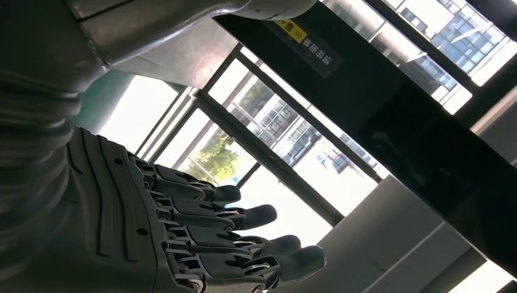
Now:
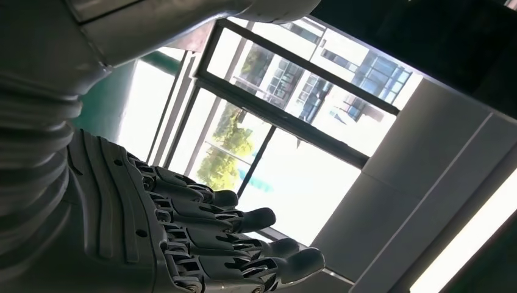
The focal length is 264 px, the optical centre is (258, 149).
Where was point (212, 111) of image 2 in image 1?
[204, 129]
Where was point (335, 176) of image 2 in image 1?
[306, 225]
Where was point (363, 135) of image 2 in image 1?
[343, 190]
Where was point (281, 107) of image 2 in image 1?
[270, 145]
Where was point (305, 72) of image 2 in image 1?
[299, 116]
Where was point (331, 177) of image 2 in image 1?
[302, 226]
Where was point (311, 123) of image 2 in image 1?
[295, 166]
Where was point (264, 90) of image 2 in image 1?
[258, 122]
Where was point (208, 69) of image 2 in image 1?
[209, 93]
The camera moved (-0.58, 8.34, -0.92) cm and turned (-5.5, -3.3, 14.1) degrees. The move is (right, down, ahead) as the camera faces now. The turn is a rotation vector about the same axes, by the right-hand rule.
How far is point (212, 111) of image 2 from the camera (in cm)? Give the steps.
In image 1: (204, 129)
Lens distortion: small
With the camera's turn undone = (204, 129) rotated by (5.5, 3.3, -14.1) degrees = (213, 116)
Disparity in y = 116 − 111 = 5 px, too small to triangulate
Estimated depth ≈ 259.7 cm
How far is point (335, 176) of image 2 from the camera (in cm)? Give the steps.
In image 1: (306, 225)
Lens distortion: small
With the camera's turn undone = (306, 225) rotated by (5.5, 3.3, -14.1) degrees = (335, 184)
Disparity in y = 184 − 176 = 8 px, too small to triangulate
Estimated depth ≈ 258.7 cm
